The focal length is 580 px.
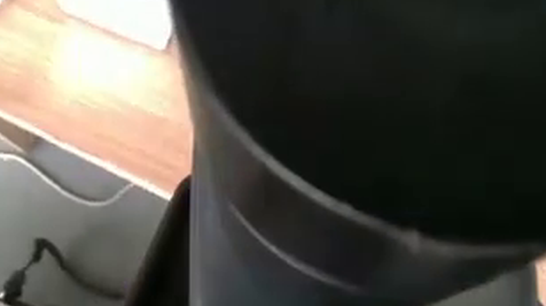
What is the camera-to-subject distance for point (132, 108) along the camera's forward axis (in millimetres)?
489

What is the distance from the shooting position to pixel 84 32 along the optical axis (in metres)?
0.501

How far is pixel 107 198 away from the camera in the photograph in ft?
3.648

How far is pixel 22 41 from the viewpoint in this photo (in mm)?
495

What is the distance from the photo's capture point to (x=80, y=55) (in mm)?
496

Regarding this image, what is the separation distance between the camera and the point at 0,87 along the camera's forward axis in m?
0.484

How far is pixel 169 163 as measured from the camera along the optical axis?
1.568 feet

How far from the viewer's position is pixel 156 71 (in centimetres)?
49.9

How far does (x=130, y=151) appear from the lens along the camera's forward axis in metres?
0.479

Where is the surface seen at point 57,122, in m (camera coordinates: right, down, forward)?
(-0.179, -0.025, 0.480)
